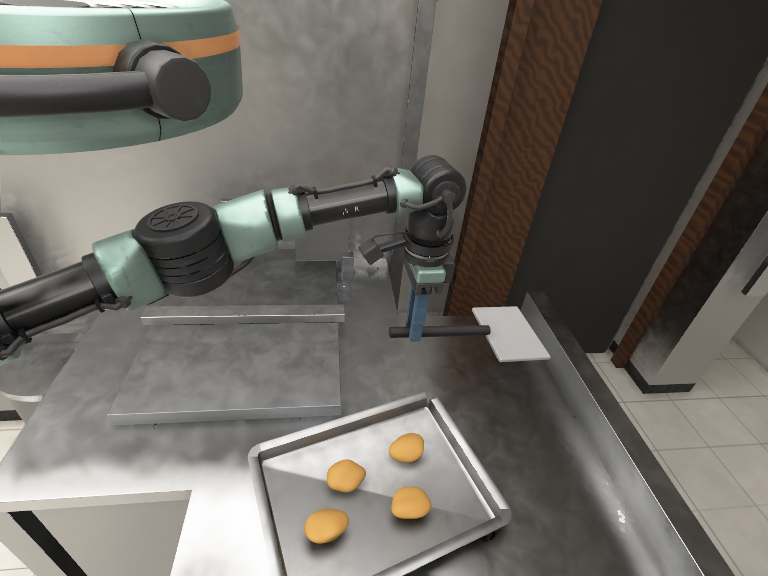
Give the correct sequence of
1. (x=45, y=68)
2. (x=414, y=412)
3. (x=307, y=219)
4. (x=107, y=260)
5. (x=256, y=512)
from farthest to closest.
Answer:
(x=414, y=412) > (x=256, y=512) > (x=307, y=219) > (x=107, y=260) > (x=45, y=68)

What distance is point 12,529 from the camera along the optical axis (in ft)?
3.22

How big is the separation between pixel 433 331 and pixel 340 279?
0.90m

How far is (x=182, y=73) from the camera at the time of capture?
0.23 metres

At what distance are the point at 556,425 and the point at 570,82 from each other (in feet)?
4.22

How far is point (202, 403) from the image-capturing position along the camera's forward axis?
3.346ft

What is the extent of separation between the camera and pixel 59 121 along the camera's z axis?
0.23 meters

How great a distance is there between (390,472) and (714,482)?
1.96 m

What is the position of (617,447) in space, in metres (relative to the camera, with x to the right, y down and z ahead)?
(0.532, 0.364, 0.963)

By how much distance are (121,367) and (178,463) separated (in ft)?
1.20

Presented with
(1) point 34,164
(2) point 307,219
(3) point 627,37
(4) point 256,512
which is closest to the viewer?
(2) point 307,219

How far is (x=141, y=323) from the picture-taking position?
1.28 meters

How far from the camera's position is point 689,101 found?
1766 mm

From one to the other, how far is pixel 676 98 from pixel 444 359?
152.0cm

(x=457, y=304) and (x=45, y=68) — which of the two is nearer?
(x=45, y=68)

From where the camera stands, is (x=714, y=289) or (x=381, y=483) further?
(x=714, y=289)

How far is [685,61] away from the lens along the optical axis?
166.7cm

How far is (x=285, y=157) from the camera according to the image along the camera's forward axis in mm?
1391

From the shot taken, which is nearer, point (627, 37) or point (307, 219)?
point (307, 219)

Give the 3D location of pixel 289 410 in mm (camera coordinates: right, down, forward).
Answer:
(-232, 300, 1036)

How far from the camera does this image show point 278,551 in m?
0.78

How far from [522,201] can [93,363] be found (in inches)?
67.37

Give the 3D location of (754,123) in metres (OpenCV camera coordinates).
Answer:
(1.531, -0.680, 1.746)
